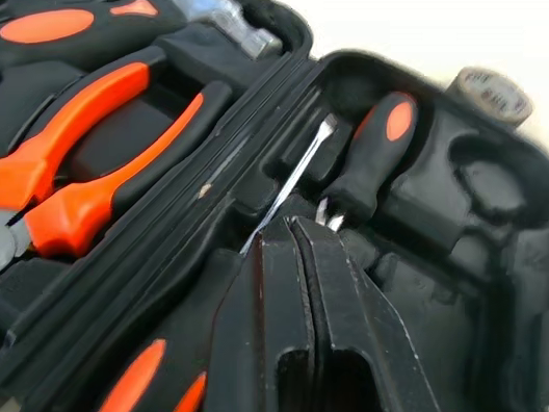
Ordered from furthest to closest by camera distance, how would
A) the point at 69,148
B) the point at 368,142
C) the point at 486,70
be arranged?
the point at 486,70 → the point at 368,142 → the point at 69,148

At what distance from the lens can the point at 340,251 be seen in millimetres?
74

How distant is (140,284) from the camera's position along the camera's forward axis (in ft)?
0.400

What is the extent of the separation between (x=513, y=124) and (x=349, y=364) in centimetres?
24.3

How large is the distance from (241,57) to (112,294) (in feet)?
0.448

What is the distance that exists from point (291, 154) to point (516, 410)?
4.93 inches

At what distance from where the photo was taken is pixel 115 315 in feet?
0.376

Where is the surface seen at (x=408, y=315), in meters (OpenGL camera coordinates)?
(0.047, -0.039, -0.147)

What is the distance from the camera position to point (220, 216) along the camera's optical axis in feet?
0.488

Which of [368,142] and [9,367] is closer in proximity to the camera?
[9,367]

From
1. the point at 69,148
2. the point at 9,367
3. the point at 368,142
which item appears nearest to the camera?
the point at 9,367

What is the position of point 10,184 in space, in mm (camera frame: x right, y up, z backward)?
(-86, 7, -129)

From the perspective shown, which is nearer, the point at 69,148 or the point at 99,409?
the point at 99,409

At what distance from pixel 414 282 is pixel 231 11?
0.169m

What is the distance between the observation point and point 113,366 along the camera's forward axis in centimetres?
11.3

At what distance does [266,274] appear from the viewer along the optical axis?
67 mm

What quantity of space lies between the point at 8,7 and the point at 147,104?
8.0cm

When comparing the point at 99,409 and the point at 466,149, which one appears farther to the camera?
the point at 466,149

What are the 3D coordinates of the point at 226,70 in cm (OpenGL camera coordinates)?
(-2.3, 6.4, -19.3)

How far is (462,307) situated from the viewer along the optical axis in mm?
173

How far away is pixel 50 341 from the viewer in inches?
4.15

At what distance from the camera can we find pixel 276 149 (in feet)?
0.581

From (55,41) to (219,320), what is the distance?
0.163 metres
